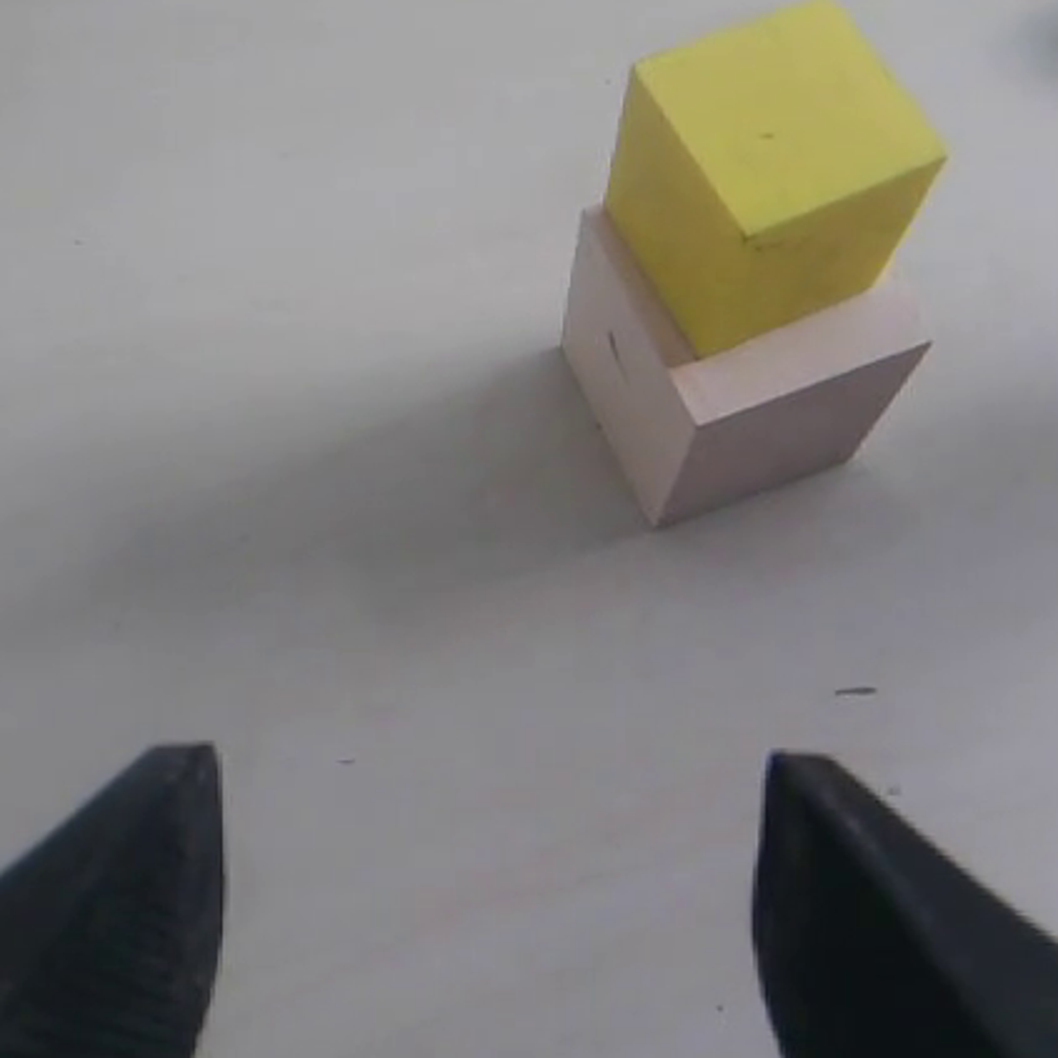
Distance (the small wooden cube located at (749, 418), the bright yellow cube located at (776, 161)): 7.7 cm
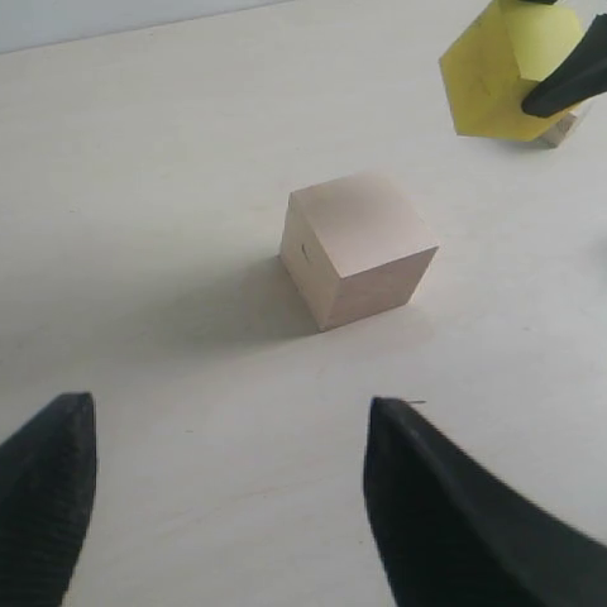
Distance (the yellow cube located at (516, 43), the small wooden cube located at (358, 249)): 15.7 cm
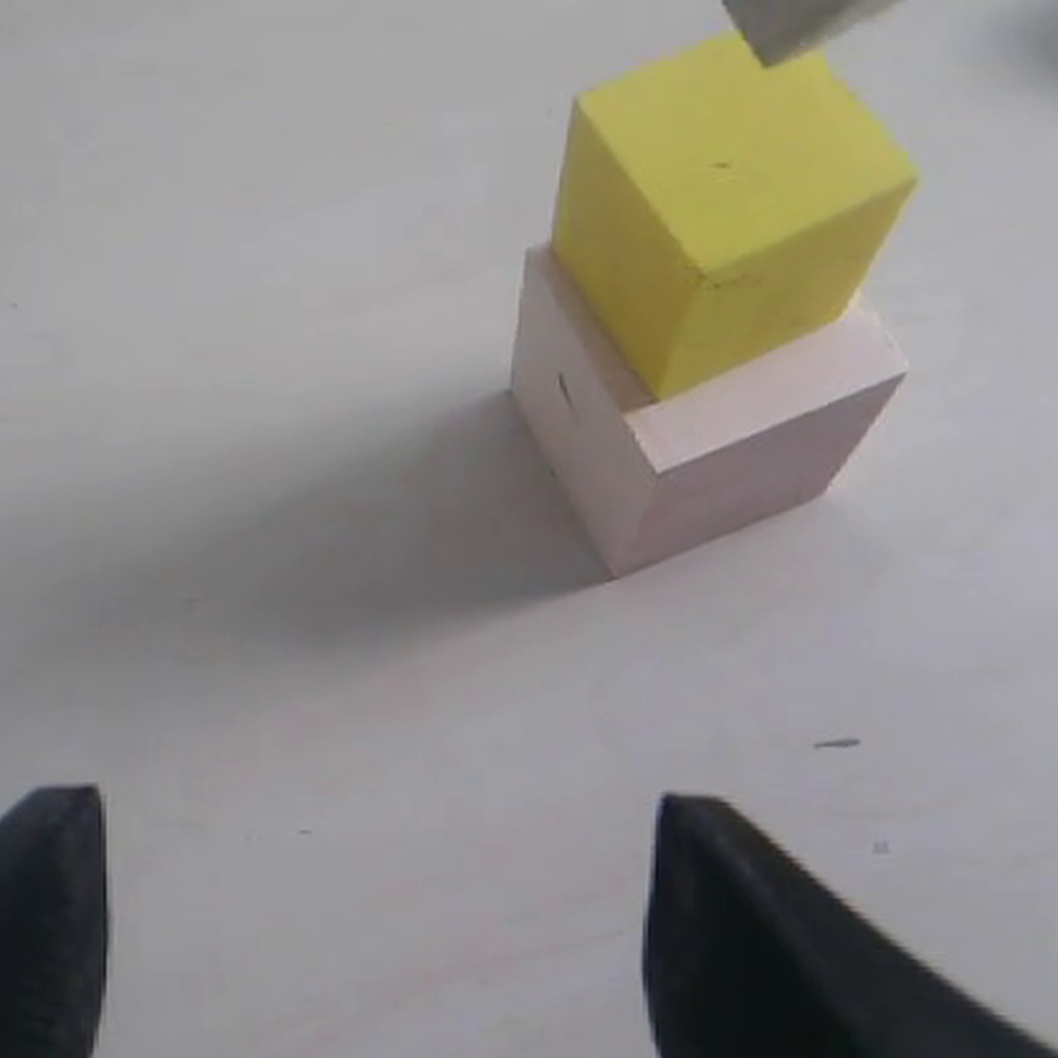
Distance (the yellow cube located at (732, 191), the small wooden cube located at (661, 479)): 7.9 cm
